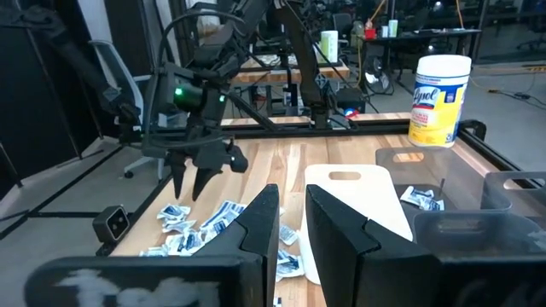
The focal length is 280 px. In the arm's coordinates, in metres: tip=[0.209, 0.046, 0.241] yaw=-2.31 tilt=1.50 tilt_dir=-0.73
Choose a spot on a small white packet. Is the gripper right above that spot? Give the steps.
Small white packet: pixel (287, 234)
Going straight down, the gripper lands: below the picture
Gap right in the picture ≈ -0.019 m
Gap up in the picture ≈ 0.261 m
Picture right, in the arm's axes = (cos(yaw), sin(yaw)) = (cos(-2.31), sin(-2.31)) = (-0.674, -0.739)
Picture up, in the arm's axes = (-sin(yaw), cos(yaw)) = (0.739, -0.674)
Move = gap right * picture right + gap up * picture up = -0.019 * (-0.674, -0.739) + 0.261 * (0.739, -0.674) = (0.206, -0.162) m
Goal = tip + move = (0.209, 0.046) + (0.206, -0.162) = (0.415, -0.116) m
Length of the move = sqrt(0.206^2 + (-0.162)^2) = 0.262 m
Lined up (within 0.02 m)? 0.262 >= 0.02, so no
